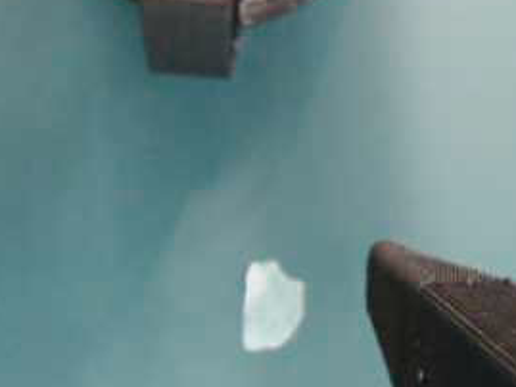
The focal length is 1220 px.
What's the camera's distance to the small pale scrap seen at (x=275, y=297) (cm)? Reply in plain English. The small pale scrap seen at (x=275, y=297) appears at a camera distance of 24.4 centimetres.
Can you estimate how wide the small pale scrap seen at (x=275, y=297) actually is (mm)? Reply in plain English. The estimated width of the small pale scrap seen at (x=275, y=297) is 12 millimetres.
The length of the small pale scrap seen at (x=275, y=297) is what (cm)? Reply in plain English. The actual length of the small pale scrap seen at (x=275, y=297) is close to 1.8 centimetres.
